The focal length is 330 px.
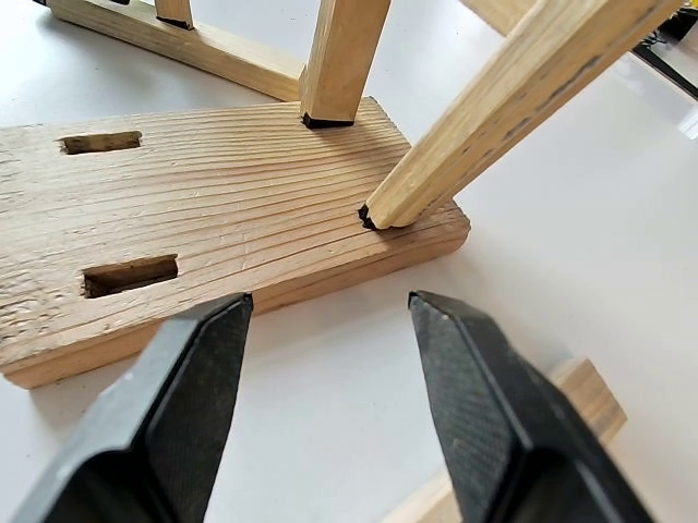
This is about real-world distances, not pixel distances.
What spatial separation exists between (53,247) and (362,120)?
181mm

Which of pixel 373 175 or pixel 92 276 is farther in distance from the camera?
pixel 373 175

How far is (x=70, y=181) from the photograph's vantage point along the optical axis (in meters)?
0.141

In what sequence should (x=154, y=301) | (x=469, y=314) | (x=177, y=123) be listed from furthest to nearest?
(x=177, y=123), (x=154, y=301), (x=469, y=314)

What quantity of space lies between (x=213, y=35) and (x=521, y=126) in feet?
0.790

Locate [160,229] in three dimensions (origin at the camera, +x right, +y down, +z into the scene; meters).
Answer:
(-0.077, -0.021, 0.139)

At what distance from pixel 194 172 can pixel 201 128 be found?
0.035m

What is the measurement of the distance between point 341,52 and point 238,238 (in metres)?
0.118

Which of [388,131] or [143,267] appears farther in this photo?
[388,131]

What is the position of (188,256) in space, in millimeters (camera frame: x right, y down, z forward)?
(-64, -10, 136)

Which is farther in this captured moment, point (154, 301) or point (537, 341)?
point (537, 341)

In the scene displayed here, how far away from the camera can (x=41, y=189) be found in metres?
0.135

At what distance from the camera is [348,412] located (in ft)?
0.462

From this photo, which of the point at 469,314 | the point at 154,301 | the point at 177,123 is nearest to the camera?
the point at 469,314

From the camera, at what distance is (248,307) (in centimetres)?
9.8

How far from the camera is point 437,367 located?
0.266 feet

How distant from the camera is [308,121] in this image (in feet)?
0.662

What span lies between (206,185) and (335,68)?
98 mm

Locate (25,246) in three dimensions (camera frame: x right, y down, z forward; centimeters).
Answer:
(-11.7, -1.2, 12.1)

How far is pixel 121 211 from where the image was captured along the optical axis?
0.456ft

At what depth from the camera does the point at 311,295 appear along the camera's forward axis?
0.542ft

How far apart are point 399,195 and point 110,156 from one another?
134mm

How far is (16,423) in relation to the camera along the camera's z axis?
0.117 m
